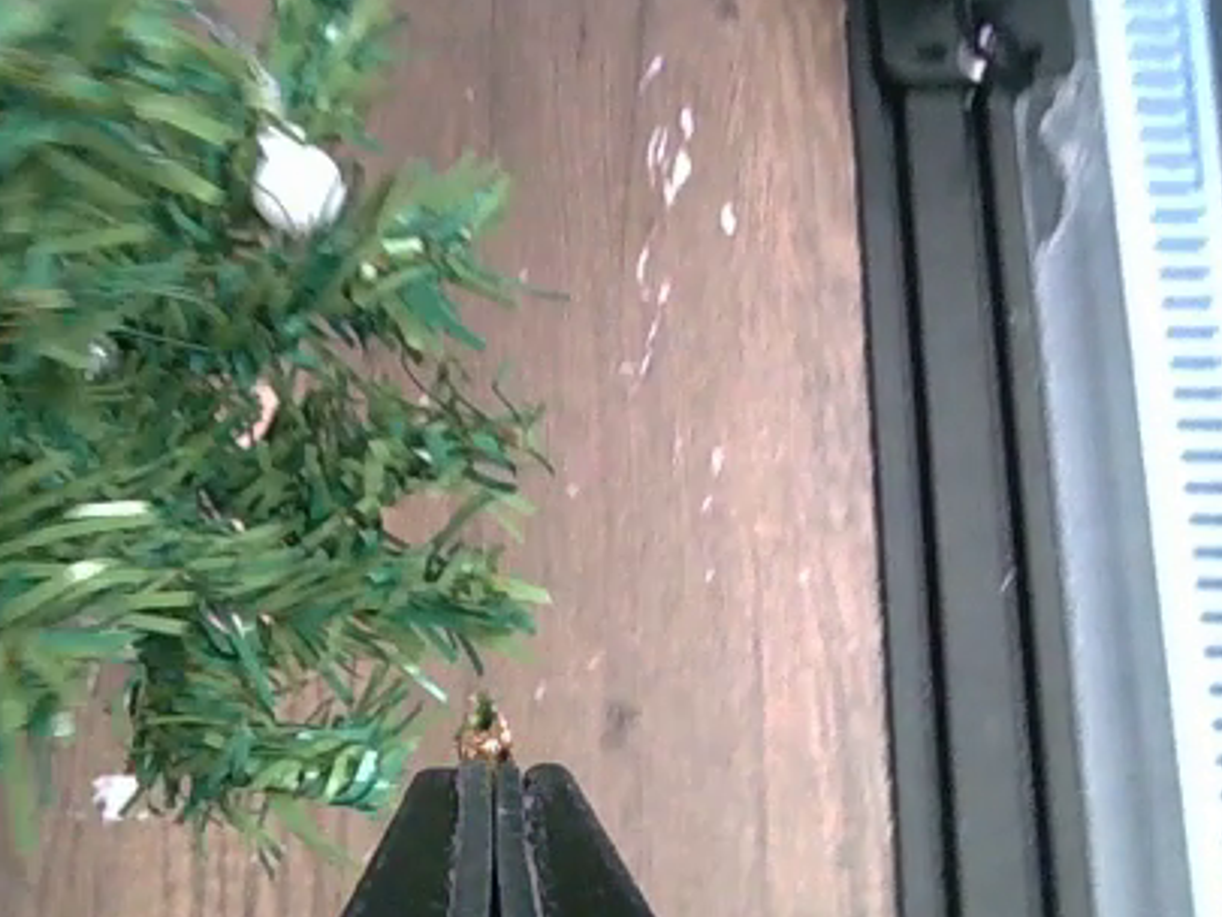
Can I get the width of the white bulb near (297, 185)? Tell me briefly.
About 0.015m.
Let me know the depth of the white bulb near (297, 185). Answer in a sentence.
The camera is 0.201m from the white bulb near (297, 185).
